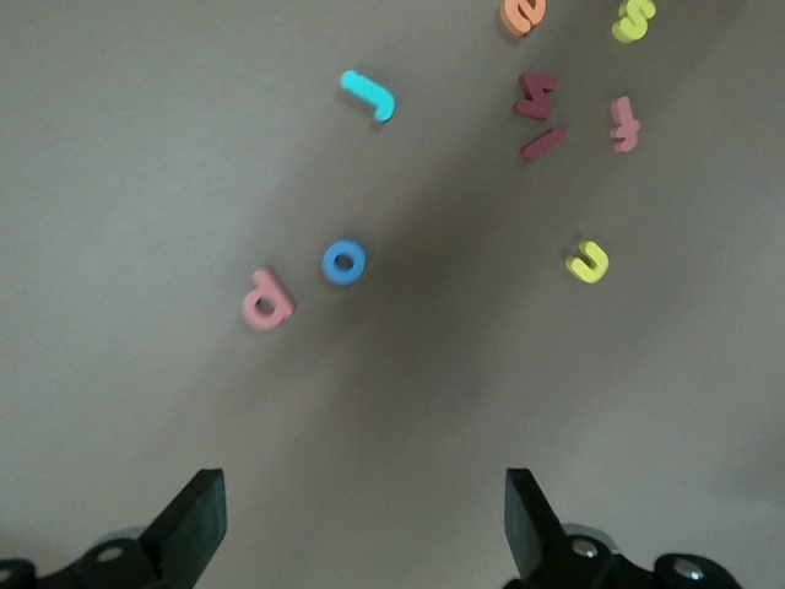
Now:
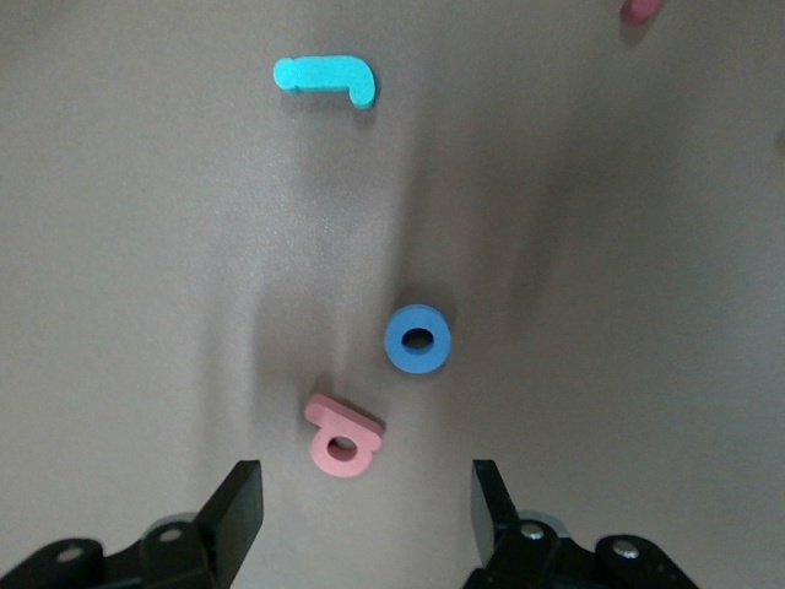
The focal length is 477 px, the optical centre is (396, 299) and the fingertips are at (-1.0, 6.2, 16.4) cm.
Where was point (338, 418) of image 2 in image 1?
[271, 287]
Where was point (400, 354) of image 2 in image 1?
[329, 266]
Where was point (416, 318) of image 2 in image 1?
[348, 249]
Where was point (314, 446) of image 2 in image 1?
[248, 297]
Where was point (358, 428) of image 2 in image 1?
[280, 300]
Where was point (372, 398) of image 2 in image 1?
[297, 285]
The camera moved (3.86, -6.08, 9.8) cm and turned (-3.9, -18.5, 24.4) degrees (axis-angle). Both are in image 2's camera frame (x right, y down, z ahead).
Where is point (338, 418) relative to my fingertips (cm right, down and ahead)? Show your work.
Same point in image 1: (271, 287)
Lens distortion: small
Without the rotation = (271, 287) rotated by (3.9, 18.5, -24.4) degrees = (423, 275)
Parallax in y = 275 - 418 = -143 px
Pixels from centre = 275 - 299 = -24 px
Depth = (focal length * move down - pixels from centre * move ahead) / parallax = (477 * (-6.08) - (-24) * 9.8) / (-143) = (-2900.16 - (-235.2)) / (-143) = -2664.96 / (-143) = 18.6 cm
Right of the camera = (x - centre x) * depth / focal length = (338 - 396) * 18.6 / 477 = -2.3 cm
Down from the camera = (y - centre y) * depth / focal length = (418 - 299) * 18.6 / 477 = 4.6 cm
From the fingertips = (right, down, depth) - fingertips = (-2.3, 4.6, 18.6) - (-1.0, 6.2, 16.4) = (-1.3, -1.6, 2.2) cm
Between the fingers? no
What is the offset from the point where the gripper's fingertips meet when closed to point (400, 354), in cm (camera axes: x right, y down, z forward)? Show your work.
Same point in image 1: (329, 266)
Lens distortion: small
Without the rotation = (329, 266) rotated by (3.9, 18.5, -24.4) degrees = (465, 232)
Parallax in y = 232 - 354 = -122 px
Pixels from centre = 232 - 299 = -67 px
Depth = (focal length * move down - pixels from centre * move ahead) / parallax = (477 * (-6.08) - (-67) * 9.8) / (-122) = (-2900.16 - (-656.6)) / (-122) = -2243.56 / (-122) = 18.4 cm
Right of the camera = (x - centre x) * depth / focal length = (400 - 396) * 18.4 / 477 = 0.2 cm
Down from the camera = (y - centre y) * depth / focal length = (354 - 299) * 18.4 / 477 = 2.1 cm
From the fingertips = (right, down, depth) - fingertips = (0.2, 2.1, 18.4) - (-1.0, 6.2, 16.4) = (1.2, -4.1, 2.0) cm
Between the fingers? no
